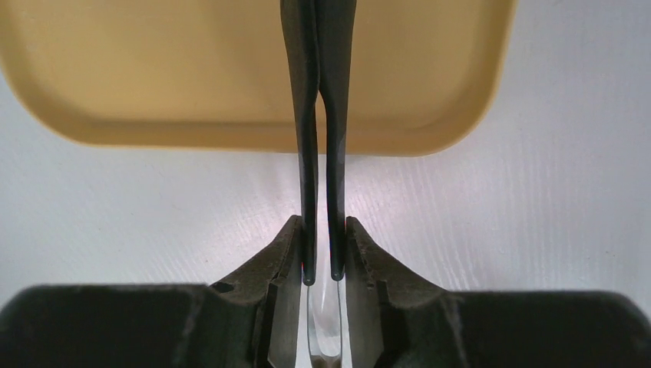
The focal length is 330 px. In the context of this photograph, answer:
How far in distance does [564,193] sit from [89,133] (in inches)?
9.95

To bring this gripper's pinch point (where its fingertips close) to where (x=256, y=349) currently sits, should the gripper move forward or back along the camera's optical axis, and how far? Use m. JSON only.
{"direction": "back", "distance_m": 0.083}

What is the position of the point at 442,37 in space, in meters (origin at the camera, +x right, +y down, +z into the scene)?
(0.050, -0.065, 0.145)

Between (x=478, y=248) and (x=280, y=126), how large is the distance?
0.13m

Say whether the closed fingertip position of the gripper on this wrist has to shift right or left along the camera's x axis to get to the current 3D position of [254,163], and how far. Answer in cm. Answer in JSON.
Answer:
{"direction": "left", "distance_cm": 3.8}

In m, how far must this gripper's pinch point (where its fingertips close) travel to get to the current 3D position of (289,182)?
0.04

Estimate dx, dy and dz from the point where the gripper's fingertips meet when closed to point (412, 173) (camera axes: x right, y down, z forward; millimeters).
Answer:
(46, -22, 26)

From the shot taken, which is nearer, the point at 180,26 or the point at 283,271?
the point at 283,271

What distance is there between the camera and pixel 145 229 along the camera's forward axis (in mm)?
202

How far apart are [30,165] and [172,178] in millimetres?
83

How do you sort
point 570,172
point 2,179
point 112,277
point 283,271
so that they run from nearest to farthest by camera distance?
point 283,271 < point 570,172 < point 2,179 < point 112,277

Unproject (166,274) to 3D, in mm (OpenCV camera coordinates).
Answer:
(-107, 60, 218)

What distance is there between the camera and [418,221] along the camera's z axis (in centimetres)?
18.8

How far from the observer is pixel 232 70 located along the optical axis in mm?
156

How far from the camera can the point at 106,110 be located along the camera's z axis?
0.548ft

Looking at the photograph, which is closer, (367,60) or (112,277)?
(367,60)

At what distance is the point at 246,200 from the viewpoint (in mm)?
189

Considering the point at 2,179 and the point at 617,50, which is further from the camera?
the point at 2,179

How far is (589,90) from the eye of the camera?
152mm

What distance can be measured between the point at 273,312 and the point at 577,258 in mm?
194

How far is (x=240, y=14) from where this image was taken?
0.476 feet

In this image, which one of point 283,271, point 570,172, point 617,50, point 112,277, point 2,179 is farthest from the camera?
point 112,277

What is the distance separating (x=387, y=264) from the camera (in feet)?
0.30

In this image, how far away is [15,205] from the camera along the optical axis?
20.0 cm

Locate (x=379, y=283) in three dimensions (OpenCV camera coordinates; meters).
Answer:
(0.012, 0.024, 0.080)

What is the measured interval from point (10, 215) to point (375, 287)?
9.53 inches

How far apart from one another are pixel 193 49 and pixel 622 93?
20.1 cm
